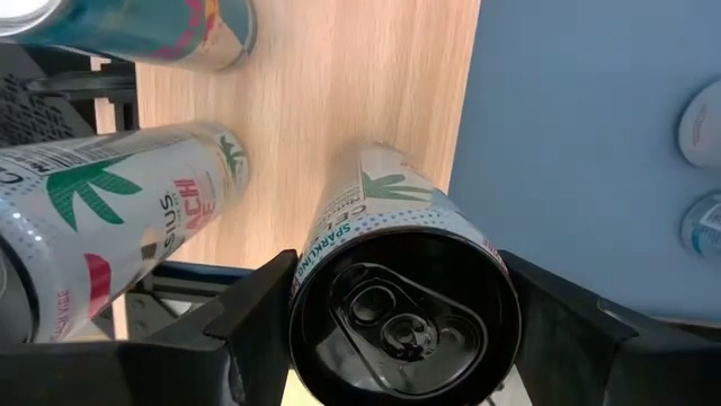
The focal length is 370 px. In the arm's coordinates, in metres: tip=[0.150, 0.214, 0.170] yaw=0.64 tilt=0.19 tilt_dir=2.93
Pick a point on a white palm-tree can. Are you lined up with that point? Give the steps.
White palm-tree can: at (401, 294)
Where the gripper would land: (397, 270)
Offset right in the image ≈ 0.002 m
Offset up in the image ≈ 0.005 m, after correcting for the viewing angle (in raw pixels, the point is below the landing spot)
Image right, in the arm's axes = (cos(yaw), sin(yaw)) = (cos(0.64), sin(0.64)) = (0.802, 0.597)
Image up, in the arm's axes = (-sin(yaw), cos(yaw)) = (-0.597, 0.802)
Move = offset right * image right + offset up * image up = 0.002 * (0.802, 0.597) + 0.005 * (-0.597, 0.802) = (-0.001, 0.005) m
New position = tip + move = (0.150, 0.214) + (-0.001, 0.005) = (0.149, 0.219) m
Length of the move = sqrt((-0.001)^2 + 0.005^2) = 0.005 m
Lined up (within 0.02 m)? 0.005 < 0.02, so yes
